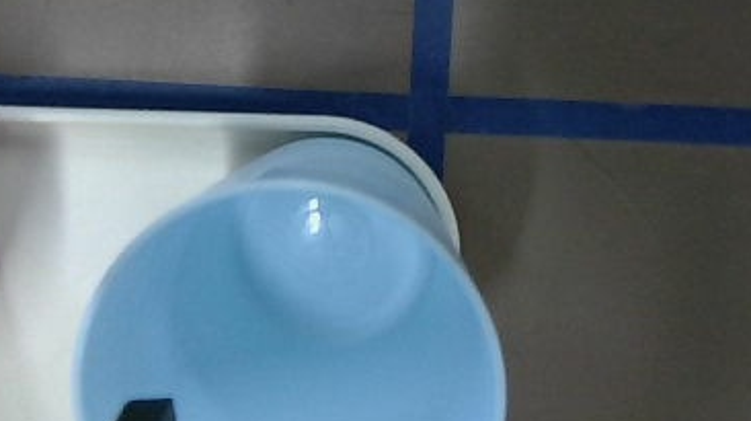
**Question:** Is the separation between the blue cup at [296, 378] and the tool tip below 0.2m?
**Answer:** yes

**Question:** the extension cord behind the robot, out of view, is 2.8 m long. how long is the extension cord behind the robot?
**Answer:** 2.8 m long

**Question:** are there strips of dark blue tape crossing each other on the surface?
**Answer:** yes, dark blue strips cross near the top of the photo.

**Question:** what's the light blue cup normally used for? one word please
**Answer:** drinking

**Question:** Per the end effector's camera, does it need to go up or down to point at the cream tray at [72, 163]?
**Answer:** up

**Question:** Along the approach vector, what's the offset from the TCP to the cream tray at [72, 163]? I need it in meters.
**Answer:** 0.091m

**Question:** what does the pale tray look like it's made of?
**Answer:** it looks like it's made of plastic.

